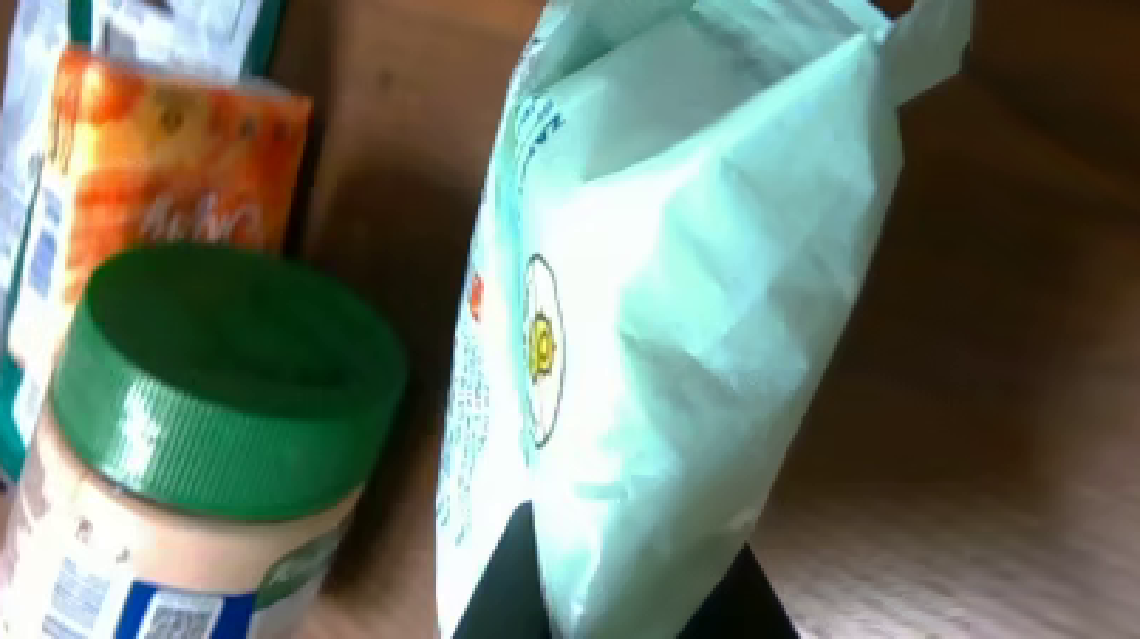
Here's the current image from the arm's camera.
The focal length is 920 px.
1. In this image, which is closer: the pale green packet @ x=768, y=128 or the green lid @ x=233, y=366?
the pale green packet
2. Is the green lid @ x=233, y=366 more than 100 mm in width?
no
